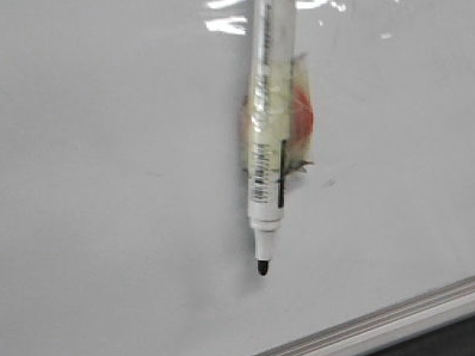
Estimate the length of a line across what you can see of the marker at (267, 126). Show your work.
True span ~ 1.6 cm
Opposite edges: (247, 126), (289, 128)
Apparent span = sqrt((289 - 247)**2 + (128 - 126)**2) = 42 px
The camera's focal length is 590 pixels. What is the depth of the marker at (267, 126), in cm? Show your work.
Distance = focal length * true span / apparent span = 590 * 1.6 / 42 = 22.5 cm
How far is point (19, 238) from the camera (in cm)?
23.5
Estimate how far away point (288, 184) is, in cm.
25.1
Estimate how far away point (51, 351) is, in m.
0.25
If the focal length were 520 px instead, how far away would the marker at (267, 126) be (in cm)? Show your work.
Distance = focal length * true span / apparent span = 520 * 1.6 / 42 = 19.8 cm
